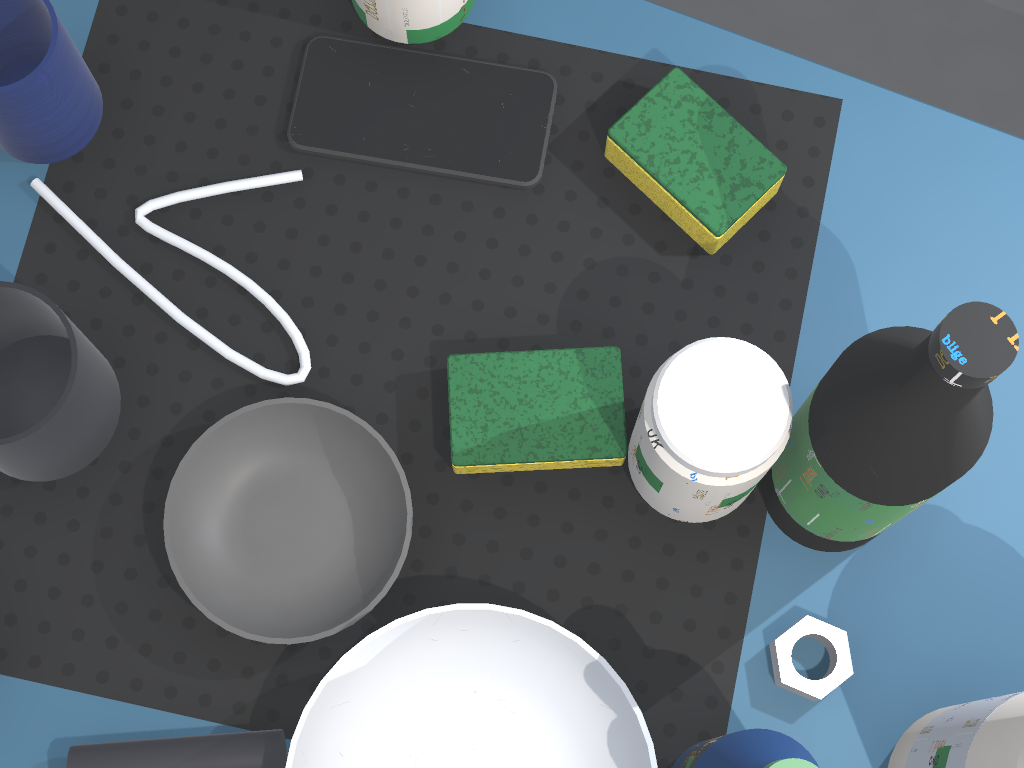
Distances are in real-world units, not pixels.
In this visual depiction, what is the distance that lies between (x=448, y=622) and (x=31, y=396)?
27.1cm

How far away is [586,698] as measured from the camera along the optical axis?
34.01 inches

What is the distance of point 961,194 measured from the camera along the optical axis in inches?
37.79

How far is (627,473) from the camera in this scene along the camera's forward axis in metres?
0.92

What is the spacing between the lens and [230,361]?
93.5cm

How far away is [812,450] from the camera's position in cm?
77.2

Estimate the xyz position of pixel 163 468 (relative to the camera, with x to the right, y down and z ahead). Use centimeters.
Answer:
(-19.3, 4.7, 92.0)

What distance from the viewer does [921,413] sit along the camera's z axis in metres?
0.68

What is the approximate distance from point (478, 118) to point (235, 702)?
14.03 inches

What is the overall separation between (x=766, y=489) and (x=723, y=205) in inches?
6.23

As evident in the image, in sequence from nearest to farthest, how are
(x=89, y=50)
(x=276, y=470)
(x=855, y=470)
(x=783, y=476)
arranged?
(x=855, y=470), (x=783, y=476), (x=276, y=470), (x=89, y=50)

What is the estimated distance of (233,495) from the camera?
2.989 ft

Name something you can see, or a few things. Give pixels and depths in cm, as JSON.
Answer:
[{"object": "bowl", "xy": [288, 520], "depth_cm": 90.9}, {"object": "bottle", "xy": [889, 428], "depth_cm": 70.1}]

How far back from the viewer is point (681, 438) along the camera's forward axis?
78.4 cm

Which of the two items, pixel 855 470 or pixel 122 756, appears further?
pixel 122 756

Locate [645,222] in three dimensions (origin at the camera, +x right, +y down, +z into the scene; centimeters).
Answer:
(7.7, -9.3, 95.5)

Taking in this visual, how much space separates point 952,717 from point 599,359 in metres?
0.26

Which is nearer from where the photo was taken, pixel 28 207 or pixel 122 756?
pixel 122 756
